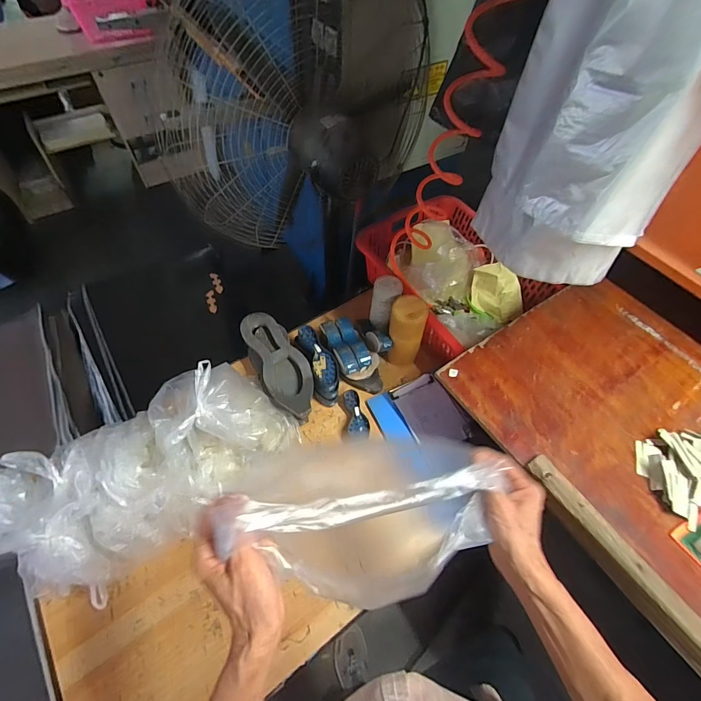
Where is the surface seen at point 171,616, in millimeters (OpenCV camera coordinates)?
(-321, 476, 672)

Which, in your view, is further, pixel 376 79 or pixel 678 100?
pixel 376 79

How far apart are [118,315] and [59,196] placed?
49.59 inches

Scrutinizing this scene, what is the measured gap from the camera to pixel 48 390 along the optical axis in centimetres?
139.2

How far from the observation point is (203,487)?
0.680 meters

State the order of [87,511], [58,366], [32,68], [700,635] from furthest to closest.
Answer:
[32,68] → [58,366] → [87,511] → [700,635]

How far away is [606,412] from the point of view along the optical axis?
667mm

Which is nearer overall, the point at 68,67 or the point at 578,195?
the point at 578,195

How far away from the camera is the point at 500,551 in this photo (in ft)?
1.379

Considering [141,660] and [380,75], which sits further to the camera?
[380,75]

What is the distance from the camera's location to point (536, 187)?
450mm

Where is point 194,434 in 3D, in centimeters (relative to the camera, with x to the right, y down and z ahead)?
(-31.4, 16.8, 75.6)

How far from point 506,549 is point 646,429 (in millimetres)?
416

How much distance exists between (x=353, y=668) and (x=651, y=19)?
1.505 metres

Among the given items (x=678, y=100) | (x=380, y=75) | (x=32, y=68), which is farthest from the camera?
(x=32, y=68)

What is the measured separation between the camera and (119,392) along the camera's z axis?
1370mm

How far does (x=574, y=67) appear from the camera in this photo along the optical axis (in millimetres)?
380

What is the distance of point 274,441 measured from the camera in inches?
31.12

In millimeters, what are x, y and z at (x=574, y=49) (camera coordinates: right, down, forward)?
(229, -307, 383)

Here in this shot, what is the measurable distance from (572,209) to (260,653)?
547mm

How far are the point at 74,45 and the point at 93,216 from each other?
83.2 cm

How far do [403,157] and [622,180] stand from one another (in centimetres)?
80.1

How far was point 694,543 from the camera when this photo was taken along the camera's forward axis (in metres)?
0.544
